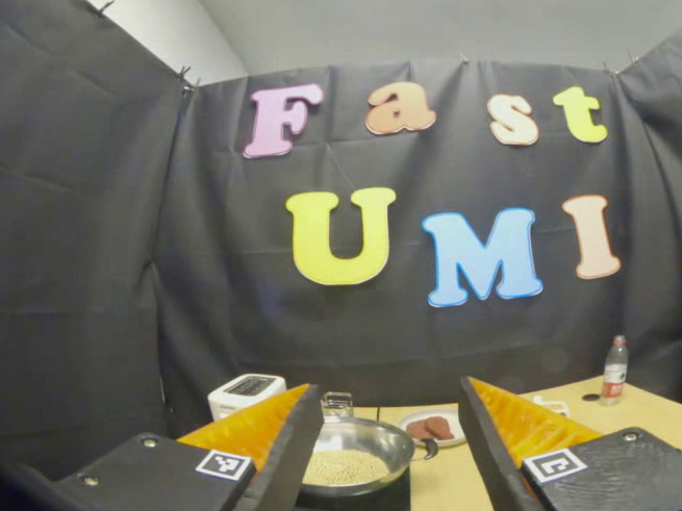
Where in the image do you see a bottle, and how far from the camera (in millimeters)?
(613,369), 612 millimeters

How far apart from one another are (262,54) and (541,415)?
125.22 inches

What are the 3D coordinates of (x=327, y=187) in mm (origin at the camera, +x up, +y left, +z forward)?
(253, 48, 1085)

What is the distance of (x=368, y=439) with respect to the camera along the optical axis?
61.0 centimetres

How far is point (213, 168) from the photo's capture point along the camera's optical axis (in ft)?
3.779

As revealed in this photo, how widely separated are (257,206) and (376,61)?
2.740 feet

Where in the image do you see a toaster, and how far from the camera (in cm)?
(244, 394), 70.7 cm

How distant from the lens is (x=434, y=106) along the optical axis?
1.080 meters

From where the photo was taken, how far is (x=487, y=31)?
1827mm

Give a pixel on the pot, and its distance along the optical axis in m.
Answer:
(352, 457), 0.577 m

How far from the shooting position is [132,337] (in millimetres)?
928

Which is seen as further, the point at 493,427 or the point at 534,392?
the point at 534,392

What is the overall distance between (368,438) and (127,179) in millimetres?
1156

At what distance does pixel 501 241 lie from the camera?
38.59 inches

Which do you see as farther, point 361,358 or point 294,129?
point 294,129

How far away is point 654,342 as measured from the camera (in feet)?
2.328

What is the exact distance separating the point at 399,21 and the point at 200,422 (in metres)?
3.009

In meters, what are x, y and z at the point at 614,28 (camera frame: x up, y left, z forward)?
(1.989, -2.070, 1.315)

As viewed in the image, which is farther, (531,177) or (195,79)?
(195,79)

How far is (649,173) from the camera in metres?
0.827
